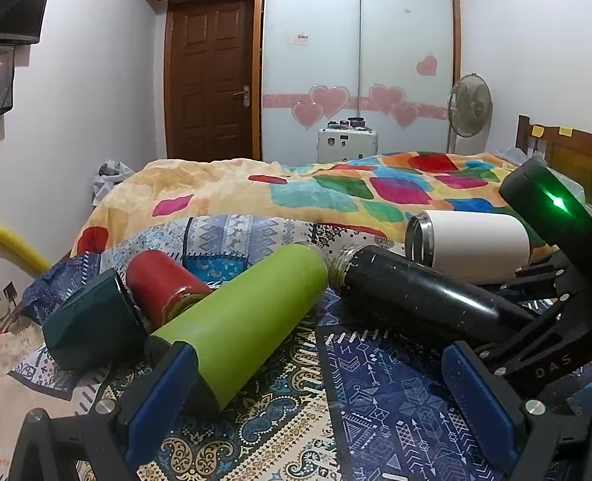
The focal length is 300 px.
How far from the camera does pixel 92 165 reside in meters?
1.46

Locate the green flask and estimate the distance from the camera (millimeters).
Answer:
(248,320), 186 millimeters

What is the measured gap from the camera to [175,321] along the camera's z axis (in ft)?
0.55

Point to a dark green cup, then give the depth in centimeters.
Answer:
[89,320], 18.1 centimeters

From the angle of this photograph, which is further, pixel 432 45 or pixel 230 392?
pixel 432 45

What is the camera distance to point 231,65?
228.7cm

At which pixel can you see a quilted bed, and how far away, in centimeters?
(320, 190), 63.6 centimeters

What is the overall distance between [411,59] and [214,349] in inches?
92.36

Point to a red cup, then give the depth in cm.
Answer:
[161, 286], 22.1 cm

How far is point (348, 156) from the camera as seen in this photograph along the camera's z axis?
5.644 ft

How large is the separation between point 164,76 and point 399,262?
2.89 meters

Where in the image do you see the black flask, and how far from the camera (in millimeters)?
(416,296), 194 millimeters

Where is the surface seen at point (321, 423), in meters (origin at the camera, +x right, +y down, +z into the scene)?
(0.014, 0.115, 0.160)

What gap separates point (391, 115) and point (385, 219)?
1.71 metres

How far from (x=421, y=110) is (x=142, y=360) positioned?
91.49 inches

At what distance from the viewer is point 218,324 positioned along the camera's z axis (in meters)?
0.17

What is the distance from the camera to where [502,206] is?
0.70 metres

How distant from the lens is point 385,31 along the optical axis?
170.6cm

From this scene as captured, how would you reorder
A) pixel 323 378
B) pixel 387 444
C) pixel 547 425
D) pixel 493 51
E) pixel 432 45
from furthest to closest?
1. pixel 432 45
2. pixel 493 51
3. pixel 323 378
4. pixel 387 444
5. pixel 547 425

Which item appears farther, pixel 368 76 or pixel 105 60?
pixel 368 76

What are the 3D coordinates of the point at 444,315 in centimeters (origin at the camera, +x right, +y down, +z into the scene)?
(10.1, 5.0, 18.0)

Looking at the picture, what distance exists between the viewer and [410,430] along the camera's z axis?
0.479 feet

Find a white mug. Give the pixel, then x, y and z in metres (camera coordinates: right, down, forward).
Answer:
(469,243), at (0.172, 0.000, 0.259)
